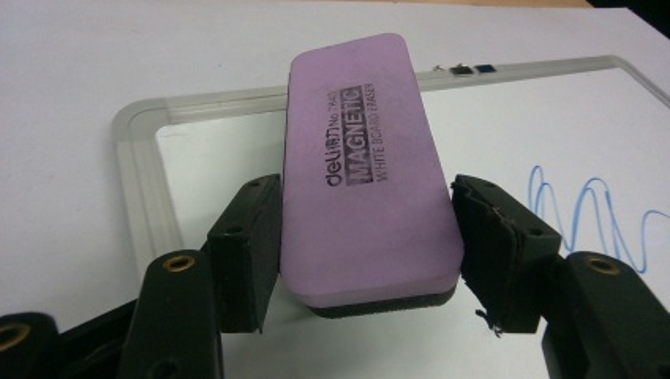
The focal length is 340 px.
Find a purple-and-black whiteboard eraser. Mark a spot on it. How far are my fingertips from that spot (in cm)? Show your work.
Where the fingertips would meet: pixel (364, 212), depth ≈ 11.4 cm
Purple-and-black whiteboard eraser: pixel (373, 242), depth ≈ 8.3 cm
Ahead = object depth - fingertip depth = 8.3 - 11.4 = -3.1 cm
Right of the fingertips ≈ 0.0 cm
Down from the fingertips ≈ 0.5 cm
Straight-line distance = √(ahead² + right² + down²) = √((-3.1)² + 0.0² + 0.5²) = 3.1 cm
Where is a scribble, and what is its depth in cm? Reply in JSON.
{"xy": [596, 193], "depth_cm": 22.0}
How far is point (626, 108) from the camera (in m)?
0.295
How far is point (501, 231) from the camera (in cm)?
7.1
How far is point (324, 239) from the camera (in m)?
0.085
